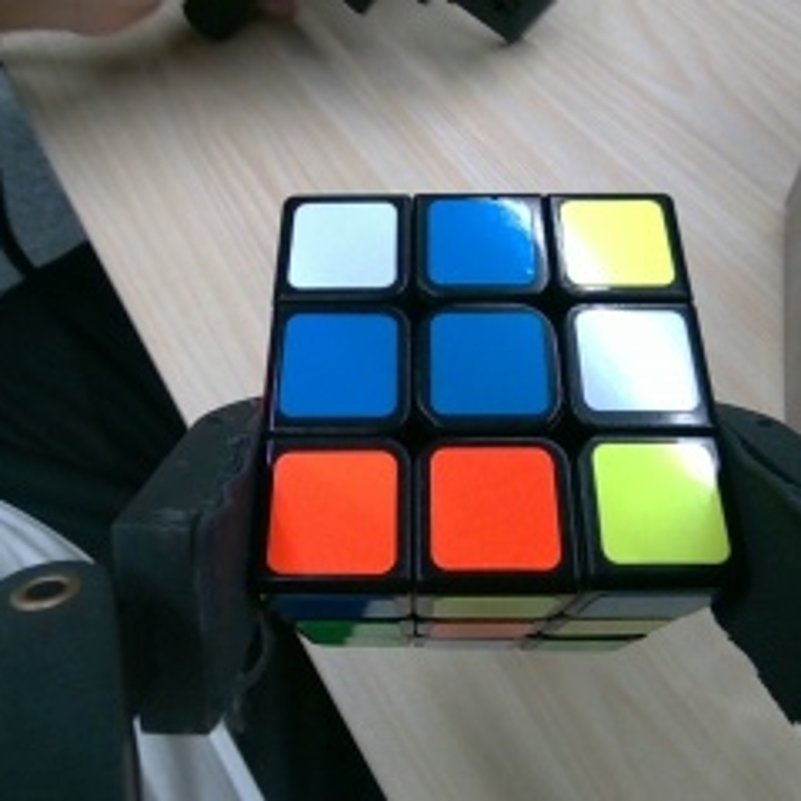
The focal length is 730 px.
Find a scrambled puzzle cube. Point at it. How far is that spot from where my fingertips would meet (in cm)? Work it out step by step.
Where the fingertips would meet: at (473, 442), depth ≈ 11.2 cm
Scrambled puzzle cube: at (495, 408), depth ≈ 8.8 cm
Forward = object depth − fingertip depth = 8.8 − 11.2 = -2.4 cm
Right of the fingertips ≈ 0.1 cm
Down from the fingertips ≈ -0.5 cm
Straight-line distance = √(forward² + right² + down²) = √((-2.4)² + 0.1² + (-0.5)²) = 2.5 cm
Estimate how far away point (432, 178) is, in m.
0.285
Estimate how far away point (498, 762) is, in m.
0.193
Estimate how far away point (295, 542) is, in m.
0.081
